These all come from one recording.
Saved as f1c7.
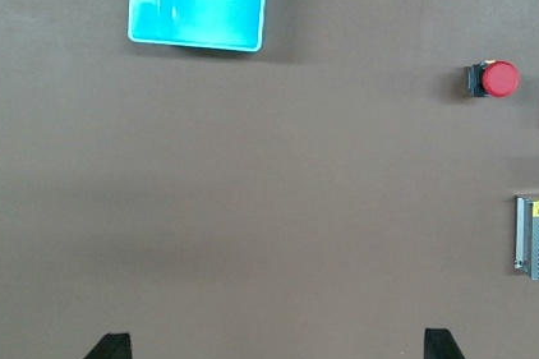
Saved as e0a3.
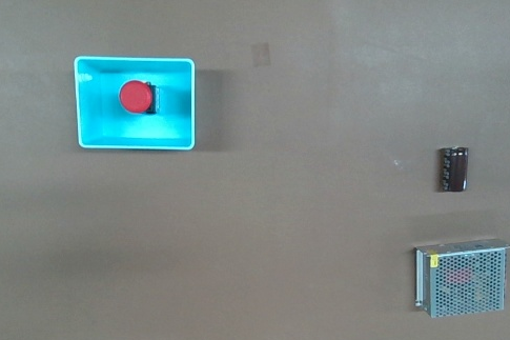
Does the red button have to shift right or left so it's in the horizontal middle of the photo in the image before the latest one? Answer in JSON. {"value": "left"}
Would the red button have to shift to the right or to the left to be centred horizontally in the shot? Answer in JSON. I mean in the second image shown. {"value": "right"}
